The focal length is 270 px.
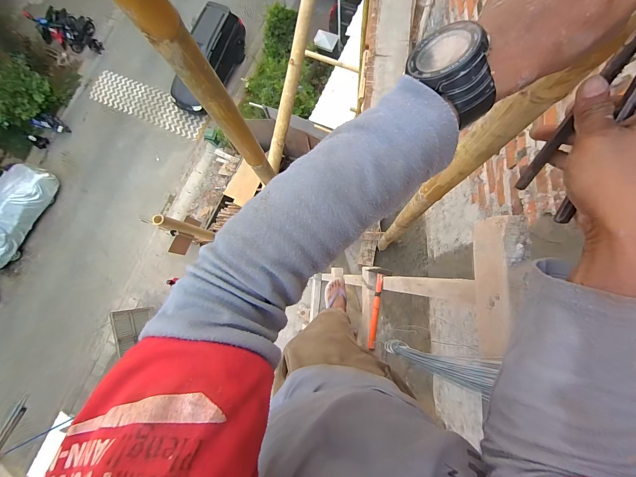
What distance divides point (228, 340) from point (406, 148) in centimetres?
15.9

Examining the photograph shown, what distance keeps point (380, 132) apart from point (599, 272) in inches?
7.68

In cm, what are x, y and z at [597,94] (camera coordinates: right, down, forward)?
(22.1, -11.4, 21.5)

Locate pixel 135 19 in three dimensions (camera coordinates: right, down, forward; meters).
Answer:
(-0.265, -0.319, 0.396)

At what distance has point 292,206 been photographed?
0.18 metres

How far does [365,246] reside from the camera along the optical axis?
2169mm

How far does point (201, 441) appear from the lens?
0.13 m

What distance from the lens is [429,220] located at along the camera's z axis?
208.0 cm

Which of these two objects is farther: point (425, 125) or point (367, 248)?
point (367, 248)

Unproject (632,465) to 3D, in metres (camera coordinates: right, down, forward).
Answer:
(0.246, 0.177, 0.212)

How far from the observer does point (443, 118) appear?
0.540 ft

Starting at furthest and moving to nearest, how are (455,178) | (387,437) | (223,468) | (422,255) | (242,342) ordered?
(422,255), (455,178), (387,437), (242,342), (223,468)

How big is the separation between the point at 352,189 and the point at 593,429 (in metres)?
0.27

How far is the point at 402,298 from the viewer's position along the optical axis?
2.15 meters

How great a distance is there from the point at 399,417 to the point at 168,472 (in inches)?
11.42

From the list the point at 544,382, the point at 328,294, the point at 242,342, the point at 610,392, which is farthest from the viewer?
the point at 328,294

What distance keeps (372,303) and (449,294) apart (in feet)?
1.16

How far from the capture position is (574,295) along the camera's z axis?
0.706ft

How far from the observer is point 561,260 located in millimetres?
269

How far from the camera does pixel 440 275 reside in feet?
6.41

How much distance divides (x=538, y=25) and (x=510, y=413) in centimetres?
31.1

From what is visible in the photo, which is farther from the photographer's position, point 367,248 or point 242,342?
point 367,248

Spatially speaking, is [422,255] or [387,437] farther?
[422,255]
